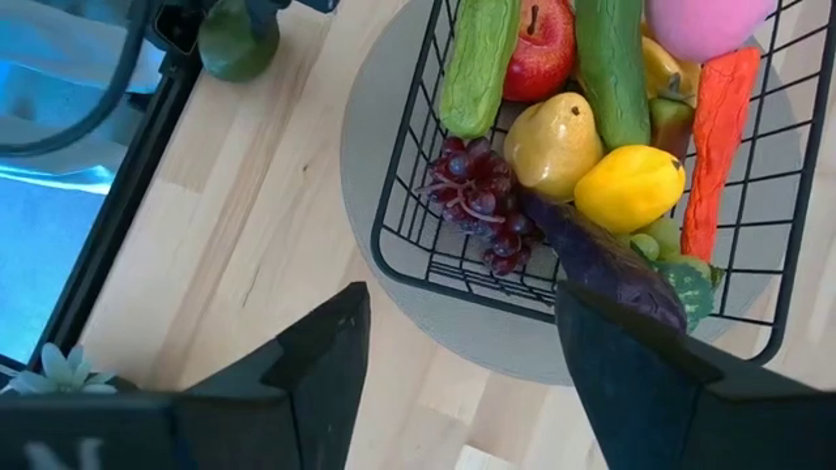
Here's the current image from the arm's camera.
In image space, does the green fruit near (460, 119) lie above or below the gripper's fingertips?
above
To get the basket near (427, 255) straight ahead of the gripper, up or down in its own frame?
down
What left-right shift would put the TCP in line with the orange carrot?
right by 0.189 meters
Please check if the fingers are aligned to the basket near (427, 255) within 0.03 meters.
no
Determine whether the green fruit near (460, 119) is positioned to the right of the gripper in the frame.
yes
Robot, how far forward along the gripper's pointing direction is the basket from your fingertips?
0.226 meters
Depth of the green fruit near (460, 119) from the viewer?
0.274 meters
